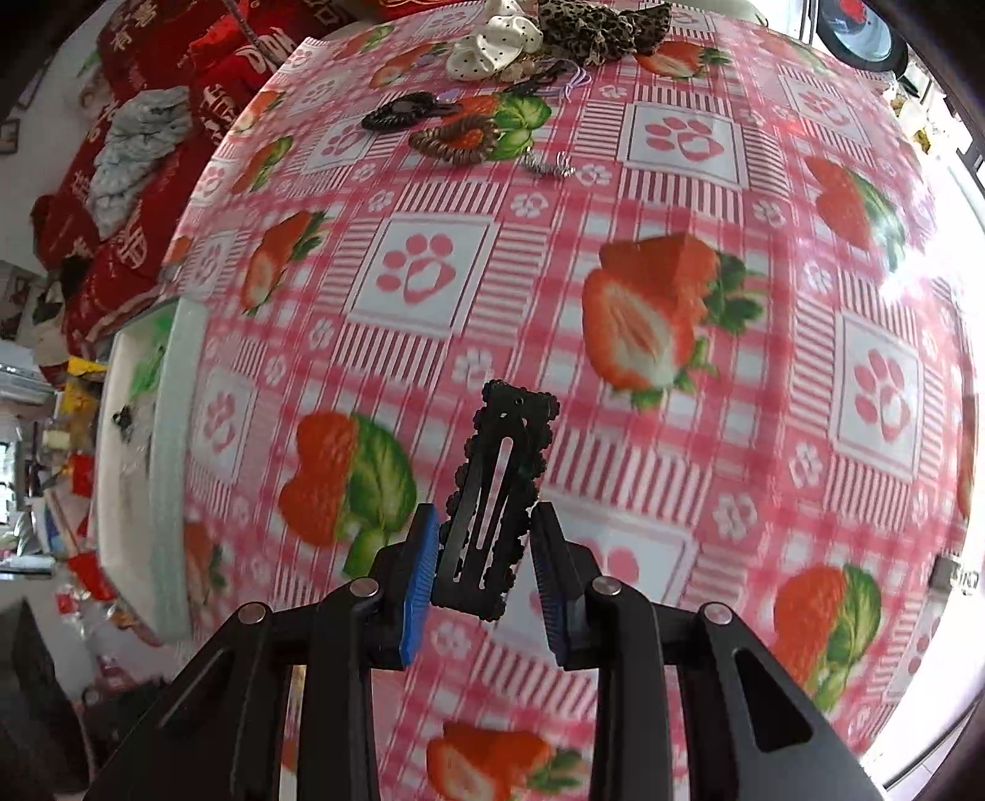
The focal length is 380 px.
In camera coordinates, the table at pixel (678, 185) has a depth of 149 mm.
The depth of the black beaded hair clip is 123 mm.
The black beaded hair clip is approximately 25 mm in width.
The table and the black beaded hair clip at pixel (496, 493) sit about 177 mm from each other.
